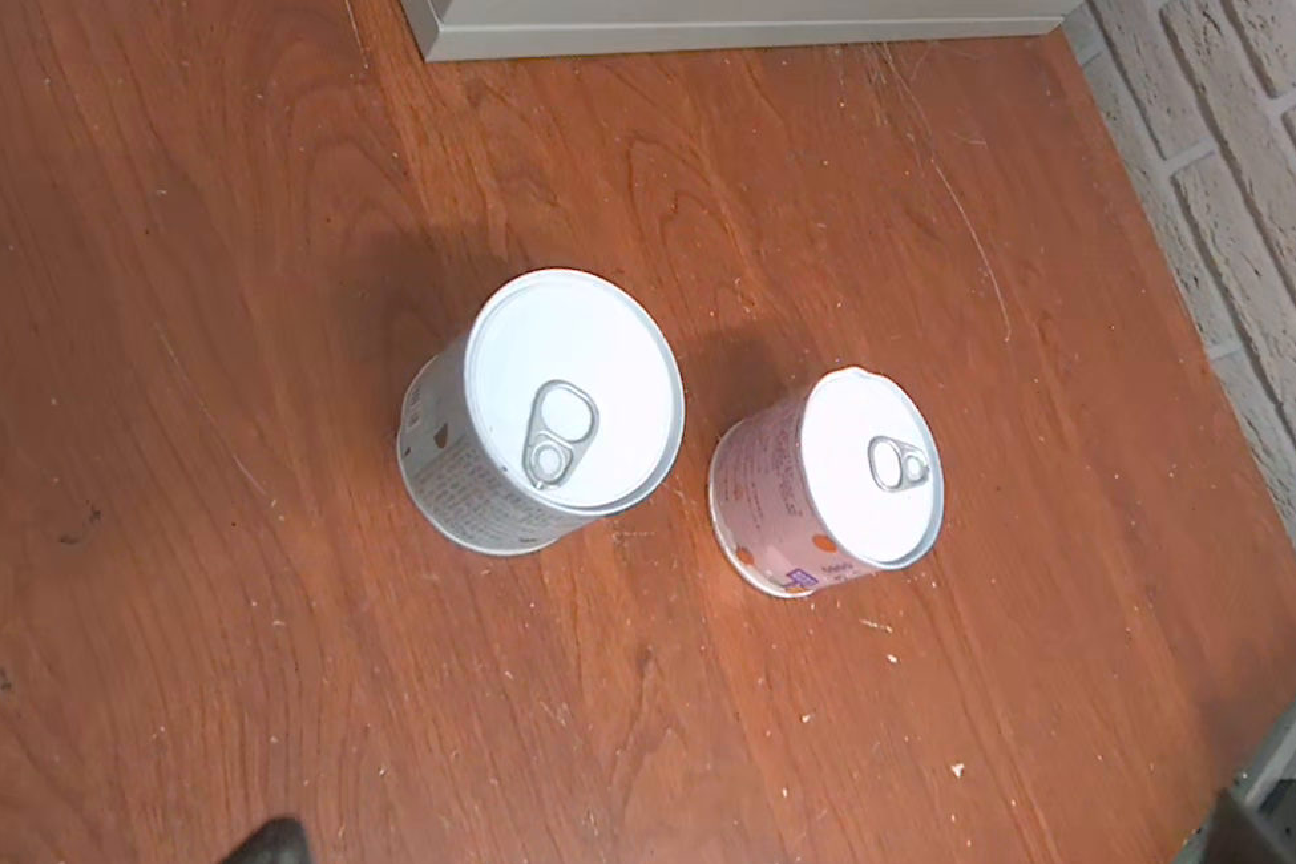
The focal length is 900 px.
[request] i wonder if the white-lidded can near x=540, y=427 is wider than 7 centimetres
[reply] yes
